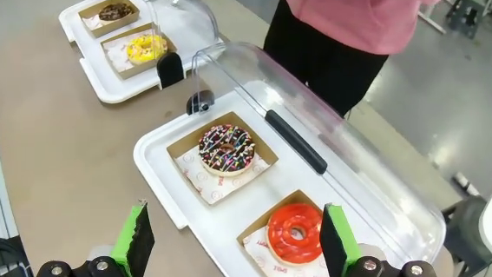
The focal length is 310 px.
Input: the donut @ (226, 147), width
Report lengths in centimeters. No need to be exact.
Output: 9cm.
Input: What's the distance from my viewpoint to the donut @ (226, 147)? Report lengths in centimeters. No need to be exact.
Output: 52cm.
